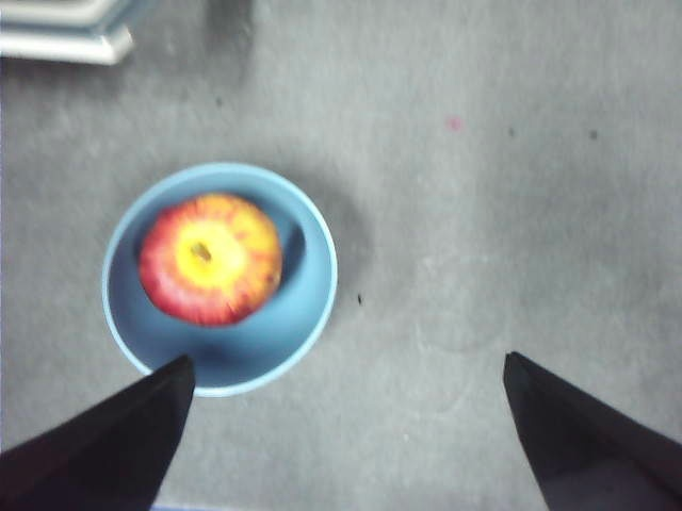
On the screen, which way vertically is the bowl at (298,319) from the oven at (64,37)? Up or down? down
Which horizontal direction, as seen in the wrist camera image, should the oven at (64,37) be moved so it's aligned with the gripper? right
Versus the oven at (64,37), is the bowl at (298,319) further right or further left in the image? right
